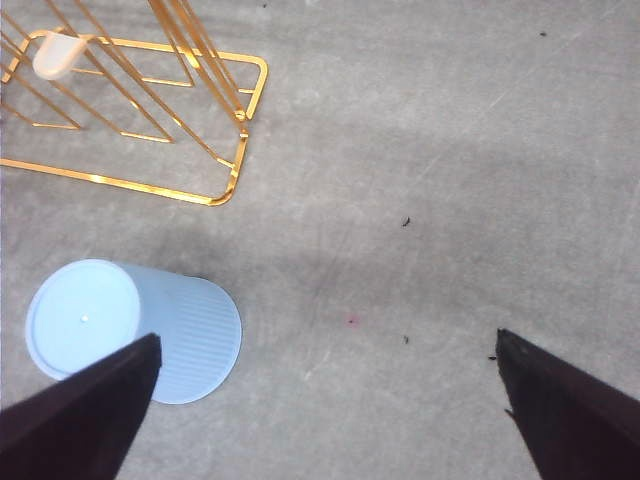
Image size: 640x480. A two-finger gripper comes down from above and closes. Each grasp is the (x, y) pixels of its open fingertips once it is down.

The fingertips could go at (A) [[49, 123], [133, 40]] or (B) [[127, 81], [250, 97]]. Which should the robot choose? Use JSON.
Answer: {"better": "A", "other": "finger_hits_object"}

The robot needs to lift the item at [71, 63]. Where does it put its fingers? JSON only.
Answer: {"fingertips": [[72, 74], [130, 91]]}

